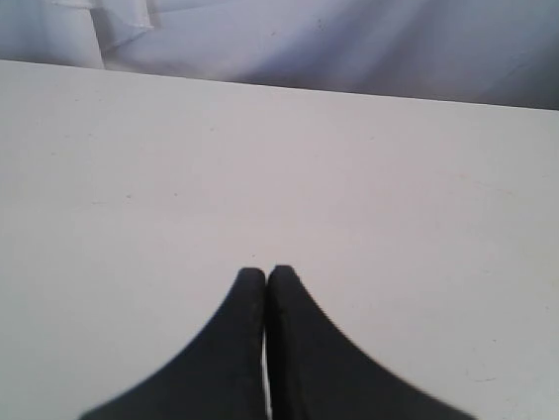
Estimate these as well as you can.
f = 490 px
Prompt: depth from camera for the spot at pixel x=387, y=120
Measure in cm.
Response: approximately 61.2 centimetres

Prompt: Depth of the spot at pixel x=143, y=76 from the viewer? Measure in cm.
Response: approximately 67.5 centimetres

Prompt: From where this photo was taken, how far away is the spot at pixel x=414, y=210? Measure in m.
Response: approximately 0.459 metres

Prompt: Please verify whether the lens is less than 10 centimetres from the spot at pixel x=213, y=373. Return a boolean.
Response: true

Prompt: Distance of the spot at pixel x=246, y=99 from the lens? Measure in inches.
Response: approximately 25.1 inches

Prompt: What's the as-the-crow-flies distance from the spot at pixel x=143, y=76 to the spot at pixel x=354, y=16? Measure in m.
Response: approximately 0.349 metres

